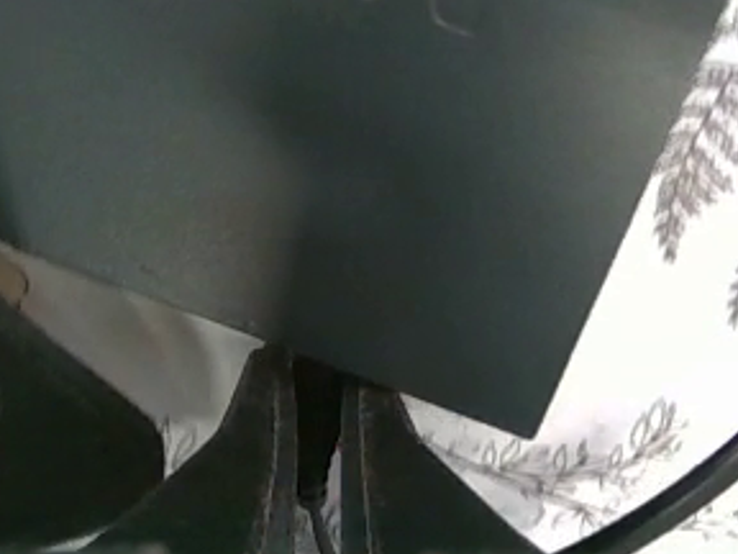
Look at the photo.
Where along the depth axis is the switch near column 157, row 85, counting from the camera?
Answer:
11.0 cm.
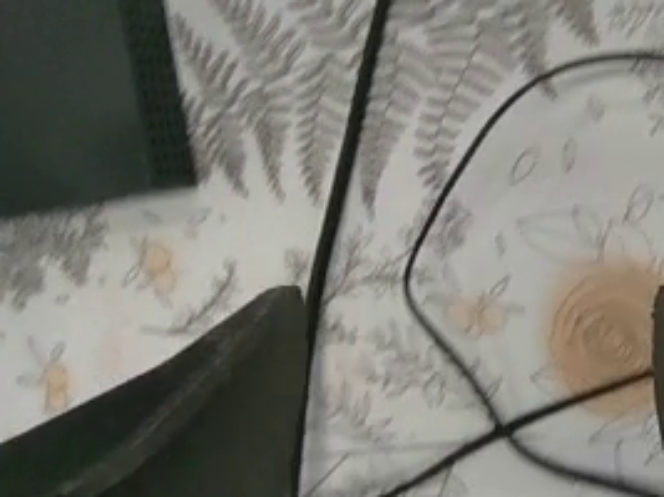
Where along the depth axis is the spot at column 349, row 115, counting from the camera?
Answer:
29.7 cm.
